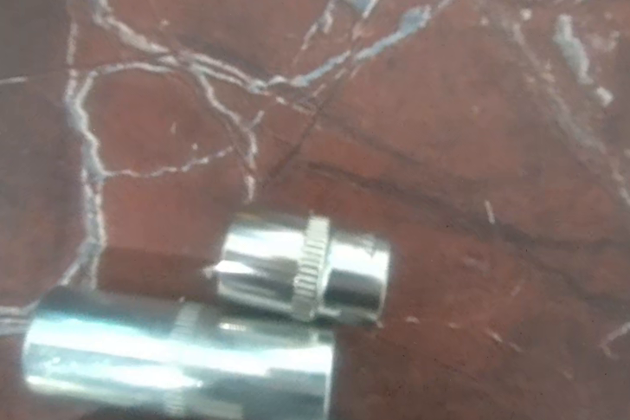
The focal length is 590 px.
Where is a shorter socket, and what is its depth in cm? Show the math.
Position in the image: (298, 267)
Edges: (222, 245), (387, 289)
Size in the image = √((387 - 222)² + (289 - 245)²) = 171 px
Actual size ≈ 2.6 cm
Depth = focal length × actual size / size in the image = 590 × 2.6 / 171 = 9.0 cm
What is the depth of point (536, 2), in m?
0.099
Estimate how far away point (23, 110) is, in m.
0.105
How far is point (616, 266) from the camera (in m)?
0.100
